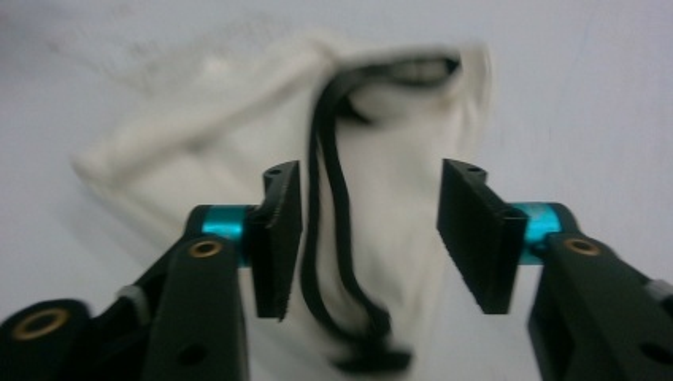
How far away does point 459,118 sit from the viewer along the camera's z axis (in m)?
0.196

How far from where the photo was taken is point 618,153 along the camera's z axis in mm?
178

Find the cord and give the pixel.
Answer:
(324, 159)

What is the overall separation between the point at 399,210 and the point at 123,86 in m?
0.195

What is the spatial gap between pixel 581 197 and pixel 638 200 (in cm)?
2.6

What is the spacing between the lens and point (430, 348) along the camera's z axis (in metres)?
0.129

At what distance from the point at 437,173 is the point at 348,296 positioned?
0.252 ft

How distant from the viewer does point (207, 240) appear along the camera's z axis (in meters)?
0.073

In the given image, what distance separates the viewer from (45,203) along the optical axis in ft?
0.571

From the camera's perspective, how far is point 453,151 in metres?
0.182

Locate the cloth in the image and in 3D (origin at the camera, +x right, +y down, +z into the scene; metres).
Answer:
(197, 134), at (-0.079, -0.032, 0.196)

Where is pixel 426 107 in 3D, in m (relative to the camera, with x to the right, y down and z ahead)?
(0.052, -0.048, 0.199)

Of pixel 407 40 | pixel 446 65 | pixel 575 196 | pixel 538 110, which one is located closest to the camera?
pixel 575 196

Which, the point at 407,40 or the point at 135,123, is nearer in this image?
the point at 135,123

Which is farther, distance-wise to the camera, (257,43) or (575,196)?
(257,43)

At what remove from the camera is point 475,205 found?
8.3 cm

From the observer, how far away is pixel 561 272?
0.063 metres

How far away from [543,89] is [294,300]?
18.9cm

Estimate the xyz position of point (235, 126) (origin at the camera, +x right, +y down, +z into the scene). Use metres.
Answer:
(-0.058, -0.037, 0.198)
